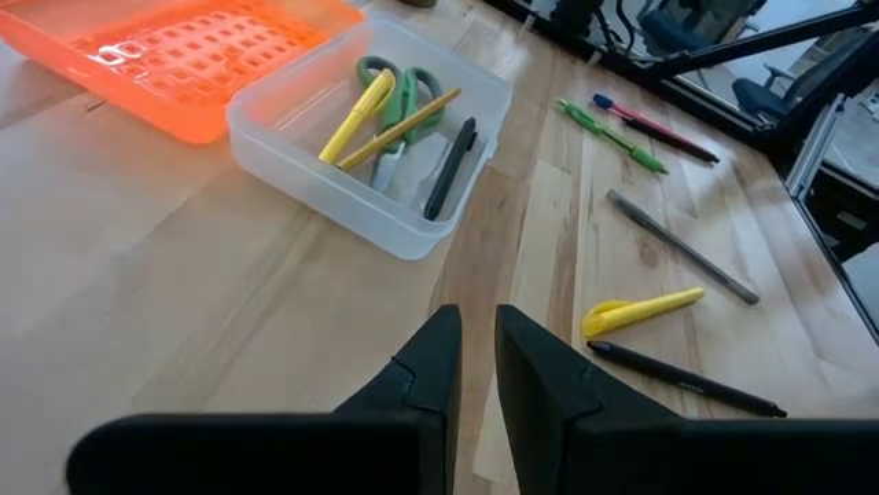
Prompt: How far should the end effector advance along its axis to be level with the yellow marker at pixel (356,117), in centimeters? Return JSON.
Response: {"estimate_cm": 21.0}

Prompt: Please find the distance between the black pen at pixel (451,167) and the gripper's fingertips. Answer in centimeters. Return JSON.
Response: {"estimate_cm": 22.0}

Prompt: Looking at the image, how far left or right of the fingertips is the yellow marker at pixel (356,117), in centimeters? Return JSON. Use signs: + is right.
Response: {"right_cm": -6.8}

